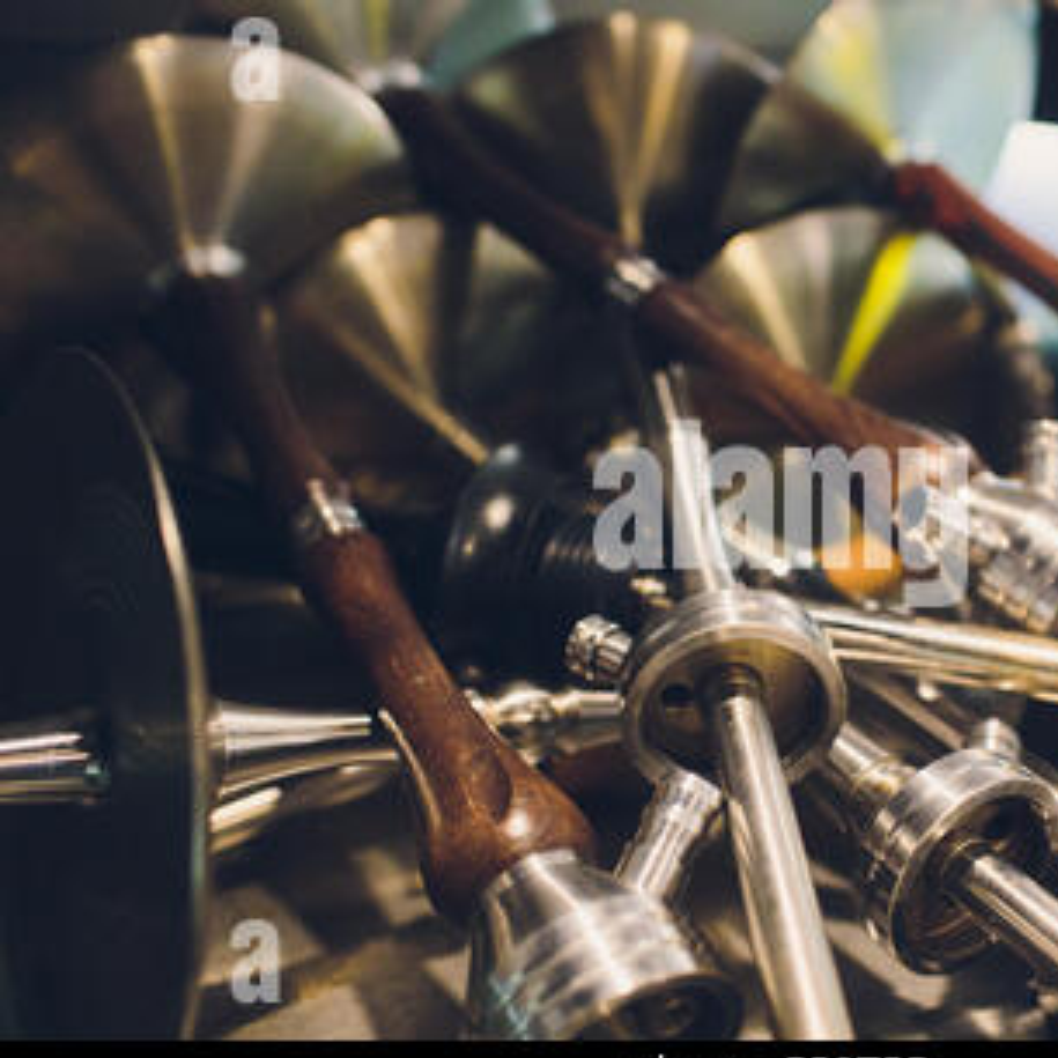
[request] the brown wooden grip located at x=369, y=615 further than 1 m from cam
[reply] No.
[request] Depth of the chrome fitting located at x=587, y=962 from the viewer? Round it.
[reply] 0.48 m.
[request] Looking from the camera, how much further away is the point at x=567, y=164 than the point at x=820, y=577? Round it.
[reply] 0.19 m.
[request] camera to the point at x=5, y=161 distance pls
Round it.
[reply] 0.69 m.
